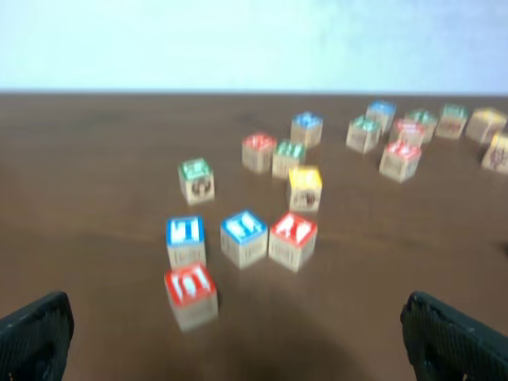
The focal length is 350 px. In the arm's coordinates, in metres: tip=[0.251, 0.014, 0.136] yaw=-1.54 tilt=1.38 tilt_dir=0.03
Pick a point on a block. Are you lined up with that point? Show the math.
Block: at (191, 286)
Going straight down, the gripper lands: below the image
Offset right in the image ≈ -0.031 m
Offset up in the image ≈ 0.097 m
Image right, in the arm's axes = (cos(yaw), sin(yaw)) = (cos(-1.54), sin(-1.54)) = (0.031, -1.000)
Image up, in the arm's axes = (-sin(yaw), cos(yaw)) = (1.000, 0.031)
Move = offset right · image right + offset up · image up = -0.031 · (0.031, -1.000) + 0.097 · (1.000, 0.031) = (0.096, 0.034) m
Target = tip + move = (0.251, 0.014) + (0.096, 0.034) = (0.347, 0.048) m
Length of the move = √(0.096² + 0.034²) = 0.102 m
Lined up (within 0.02 m)? 0.102 ≥ 0.02, so no
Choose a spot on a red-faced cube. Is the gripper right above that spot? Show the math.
Red-faced cube: at (258, 144)
Going straight down, the gripper lands: below the image
Offset right in the image ≈ 0.027 m
Offset up in the image ≈ 0.290 m
Image right, in the arm's axes = (cos(yaw), sin(yaw)) = (cos(-1.54), sin(-1.54)) = (0.031, -1.000)
Image up, in the arm's axes = (-sin(yaw), cos(yaw)) = (1.000, 0.031)
Move = offset right · image right + offset up · image up = 0.027 · (0.031, -1.000) + 0.290 · (1.000, 0.031) = (0.291, -0.018) m
Target = tip + move = (0.251, 0.014) + (0.291, -0.018) = (0.542, -0.004) m
Length of the move = √(0.291² + (-0.018)²) = 0.292 m
Lined up (within 0.02 m)? 0.292 ≥ 0.02, so no
